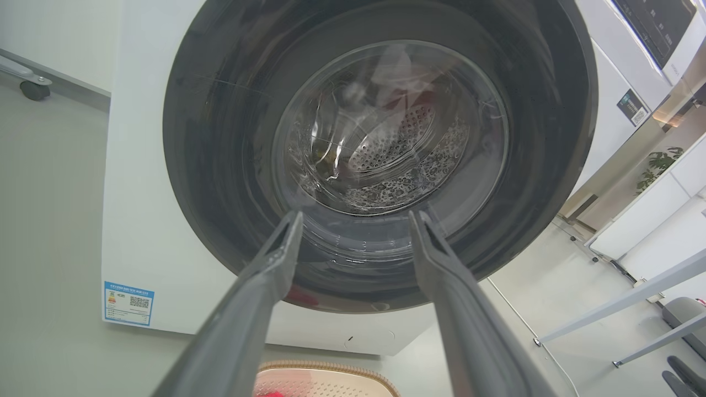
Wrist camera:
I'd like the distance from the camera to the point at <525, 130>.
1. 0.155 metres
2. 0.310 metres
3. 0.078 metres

2.

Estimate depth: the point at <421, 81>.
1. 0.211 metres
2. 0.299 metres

2.

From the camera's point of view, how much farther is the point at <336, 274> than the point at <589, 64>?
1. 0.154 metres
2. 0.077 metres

1.

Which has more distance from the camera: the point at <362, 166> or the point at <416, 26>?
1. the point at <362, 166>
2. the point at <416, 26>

1.

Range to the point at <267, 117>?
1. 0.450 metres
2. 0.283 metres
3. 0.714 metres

2.

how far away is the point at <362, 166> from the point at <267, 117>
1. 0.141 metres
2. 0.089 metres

1.

